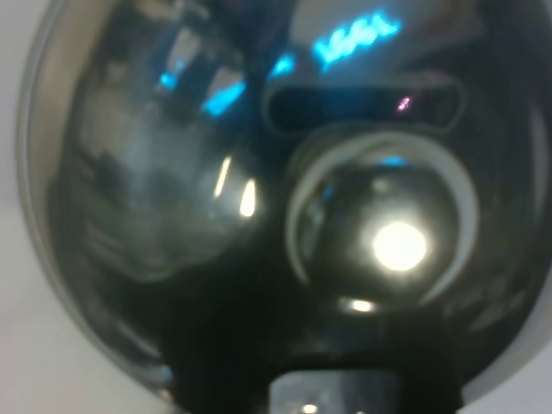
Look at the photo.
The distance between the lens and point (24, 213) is 19.8cm.
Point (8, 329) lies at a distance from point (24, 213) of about 5.3cm.
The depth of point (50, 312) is 23.6cm.
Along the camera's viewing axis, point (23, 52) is 16.8cm out.
